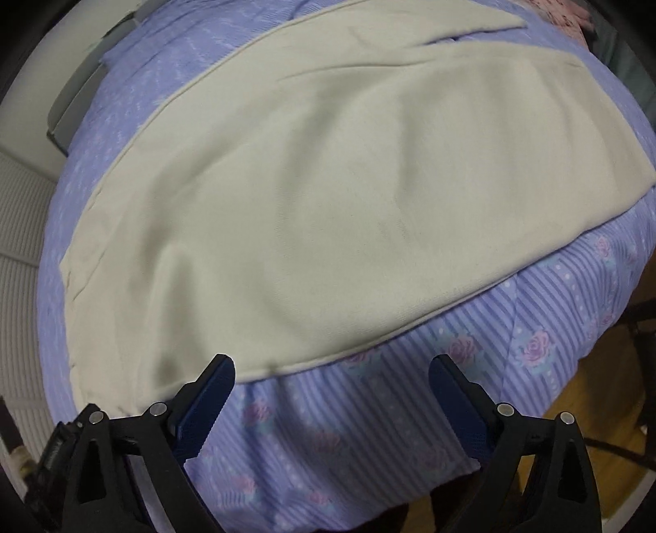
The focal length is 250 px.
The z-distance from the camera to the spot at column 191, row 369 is 15.6 centimeters.
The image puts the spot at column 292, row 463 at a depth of 14.3 centimeters.
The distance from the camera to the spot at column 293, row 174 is 14.9 centimeters.
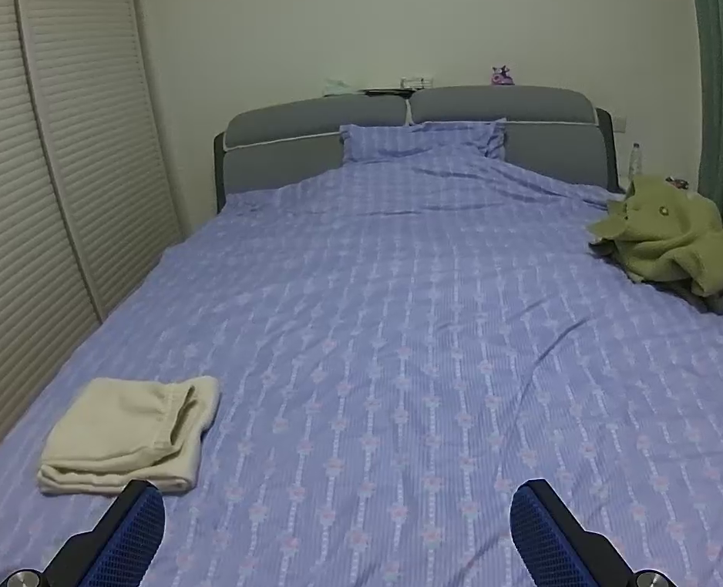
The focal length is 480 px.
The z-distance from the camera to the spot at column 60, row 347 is 164.1 centimeters.
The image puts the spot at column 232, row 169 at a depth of 217.2 centimeters.
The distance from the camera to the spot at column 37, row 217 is 153.3 centimeters.
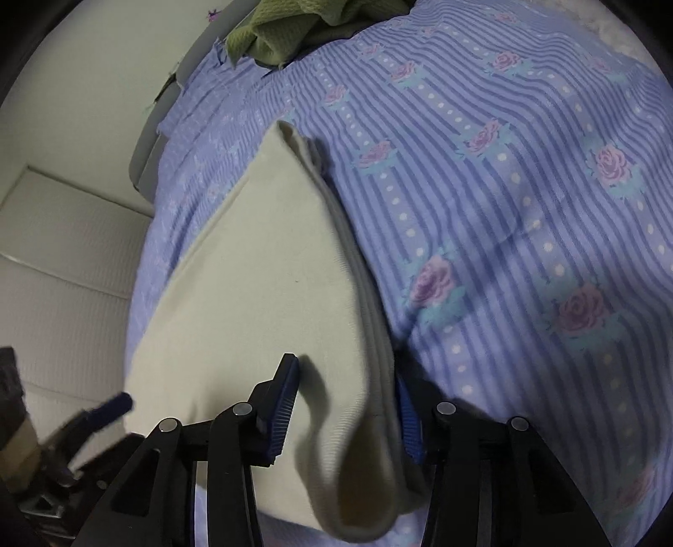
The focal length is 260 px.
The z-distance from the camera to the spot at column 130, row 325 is 78.8 centimeters.
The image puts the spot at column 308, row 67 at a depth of 25.9 centimeters.
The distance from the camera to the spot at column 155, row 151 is 123.0 centimeters.
